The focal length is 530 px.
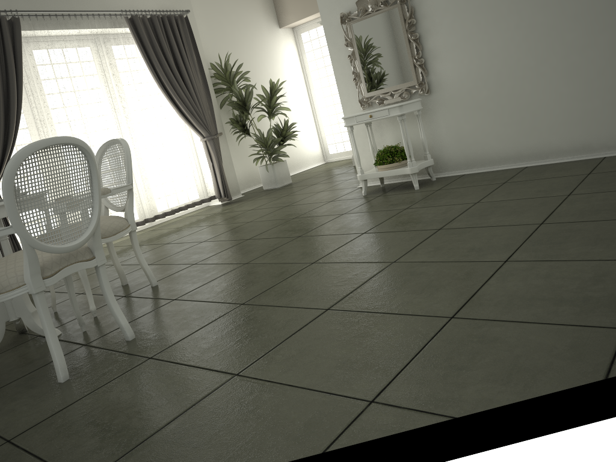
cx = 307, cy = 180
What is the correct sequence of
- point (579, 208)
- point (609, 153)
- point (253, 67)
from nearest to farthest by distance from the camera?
point (579, 208) → point (609, 153) → point (253, 67)

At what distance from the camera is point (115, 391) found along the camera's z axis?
213 cm

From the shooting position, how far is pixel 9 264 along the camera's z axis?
2450mm

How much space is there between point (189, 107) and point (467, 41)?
365 centimetres

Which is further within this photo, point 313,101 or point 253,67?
point 313,101

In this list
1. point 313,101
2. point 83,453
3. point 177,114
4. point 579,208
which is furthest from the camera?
point 313,101

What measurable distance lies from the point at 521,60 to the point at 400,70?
44.5 inches

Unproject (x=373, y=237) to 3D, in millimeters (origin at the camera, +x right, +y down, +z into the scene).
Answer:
(437, 378, 3553)

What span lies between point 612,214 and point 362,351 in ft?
5.59

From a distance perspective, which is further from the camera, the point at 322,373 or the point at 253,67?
the point at 253,67

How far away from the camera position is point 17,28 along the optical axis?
5415mm

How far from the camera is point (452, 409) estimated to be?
1.47m

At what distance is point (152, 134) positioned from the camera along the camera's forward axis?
261 inches

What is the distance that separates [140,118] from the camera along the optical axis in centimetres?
662

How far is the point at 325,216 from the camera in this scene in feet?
15.3

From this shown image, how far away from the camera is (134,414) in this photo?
74.4 inches

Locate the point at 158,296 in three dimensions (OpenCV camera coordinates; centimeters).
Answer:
(-95, 74, 339)

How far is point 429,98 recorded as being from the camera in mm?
5147

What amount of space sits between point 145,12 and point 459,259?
544cm

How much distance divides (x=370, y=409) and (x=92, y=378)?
4.46ft

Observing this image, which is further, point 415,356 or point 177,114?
point 177,114

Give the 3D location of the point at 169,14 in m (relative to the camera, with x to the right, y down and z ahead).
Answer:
(-1.85, -2.22, 7.08)

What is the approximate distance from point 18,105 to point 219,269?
10.3 feet
